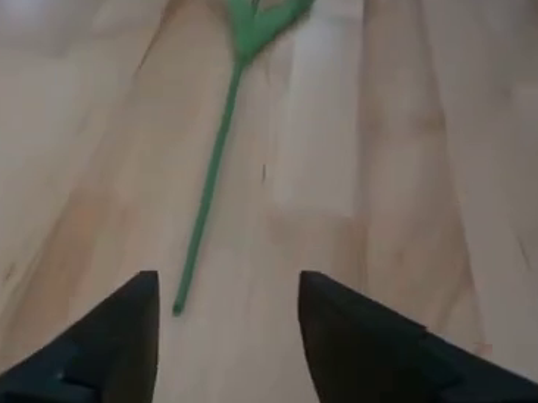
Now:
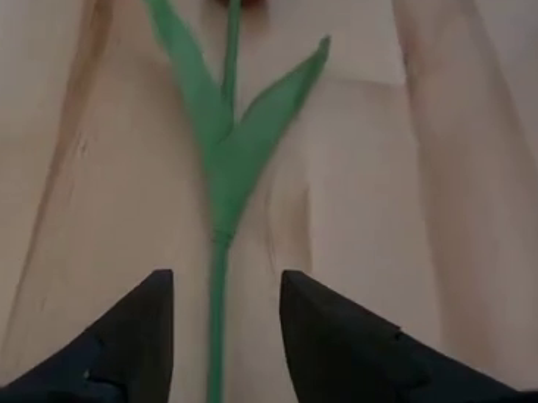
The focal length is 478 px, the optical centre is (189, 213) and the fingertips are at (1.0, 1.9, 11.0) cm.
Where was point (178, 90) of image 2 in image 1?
[224, 4]
